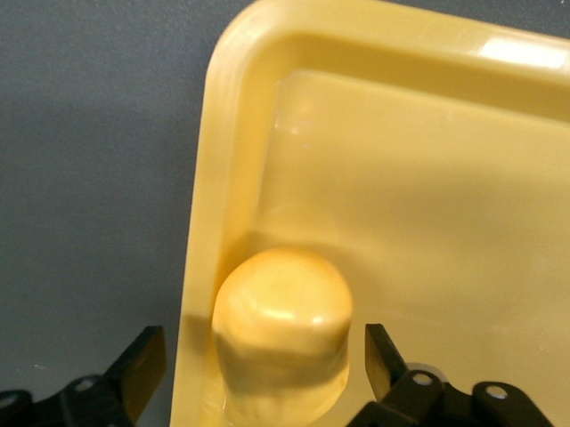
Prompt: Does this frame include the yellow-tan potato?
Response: yes

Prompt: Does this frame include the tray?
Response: yes

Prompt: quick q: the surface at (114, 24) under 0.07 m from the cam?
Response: no

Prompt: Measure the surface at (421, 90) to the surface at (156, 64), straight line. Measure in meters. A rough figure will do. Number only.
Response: 0.12

